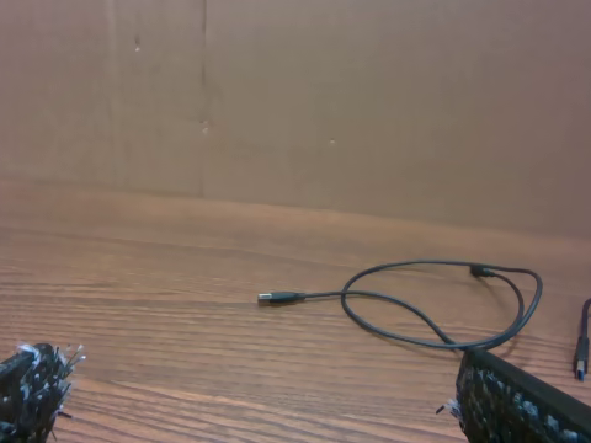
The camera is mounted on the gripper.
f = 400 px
distance camera the surface at x=4, y=351
Answer in centimetres.
approximately 31.3 cm

What's the z-distance of the surface at x=285, y=87 from the camera? Answer in centimetres.
approximately 56.6 cm

how far the surface at x=139, y=42 from the surface at x=40, y=75
Answer in centimetres.
approximately 17.1 cm

Camera distance of the surface at x=216, y=37? Answer in centimetres.
approximately 54.4 cm

Straight-line distance, the surface at x=216, y=37 to the surface at x=4, y=351? Answer in centimetres.
approximately 45.1 cm

How far does the surface at x=310, y=138 lie from the point of view of this shot? Answer in centimetres.
approximately 59.4 cm

